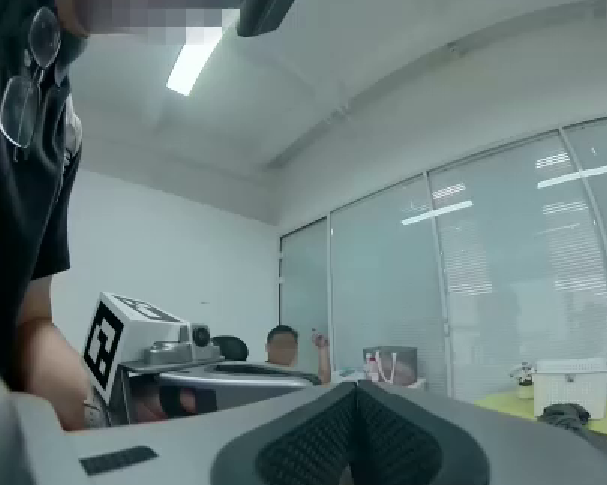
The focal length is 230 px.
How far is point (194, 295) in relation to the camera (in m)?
2.403

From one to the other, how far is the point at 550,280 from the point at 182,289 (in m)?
3.162

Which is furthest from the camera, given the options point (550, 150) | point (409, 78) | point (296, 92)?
point (296, 92)

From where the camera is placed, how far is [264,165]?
333.9 cm

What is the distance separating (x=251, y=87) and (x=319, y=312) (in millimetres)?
2587

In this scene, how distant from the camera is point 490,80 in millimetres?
1329

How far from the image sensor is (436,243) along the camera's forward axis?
1.468 meters

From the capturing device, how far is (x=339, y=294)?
2112 millimetres

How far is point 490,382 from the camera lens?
3.086ft

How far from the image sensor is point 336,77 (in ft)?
6.724

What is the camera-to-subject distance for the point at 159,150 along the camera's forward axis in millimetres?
2618

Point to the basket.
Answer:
(574, 386)

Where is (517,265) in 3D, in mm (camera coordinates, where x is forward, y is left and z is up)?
(1011, -1319, -117)

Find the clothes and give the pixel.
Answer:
[567, 416]

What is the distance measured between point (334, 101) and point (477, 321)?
8.142ft

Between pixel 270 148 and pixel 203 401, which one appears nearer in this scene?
pixel 203 401

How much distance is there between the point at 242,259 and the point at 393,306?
1.907 meters

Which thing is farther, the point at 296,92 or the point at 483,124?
the point at 296,92

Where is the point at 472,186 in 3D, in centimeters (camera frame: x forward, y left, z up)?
(136.0, -121.8, 45.2)
